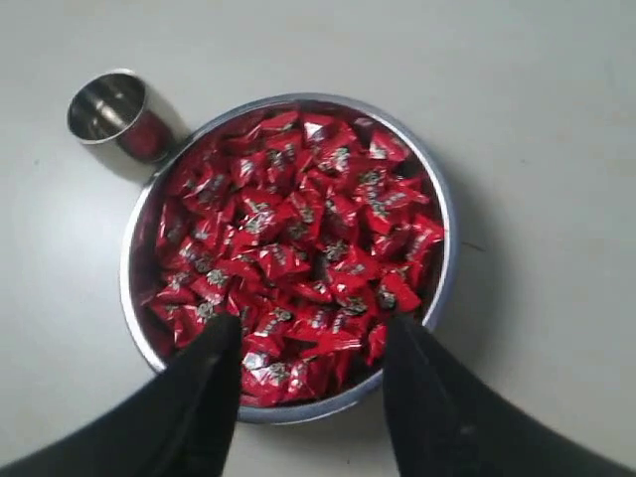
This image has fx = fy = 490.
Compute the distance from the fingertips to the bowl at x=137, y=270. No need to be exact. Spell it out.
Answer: Twenty-six centimetres
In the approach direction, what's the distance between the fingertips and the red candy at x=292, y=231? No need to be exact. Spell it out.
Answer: Twenty-two centimetres
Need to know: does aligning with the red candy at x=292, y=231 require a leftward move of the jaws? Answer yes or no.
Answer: Yes
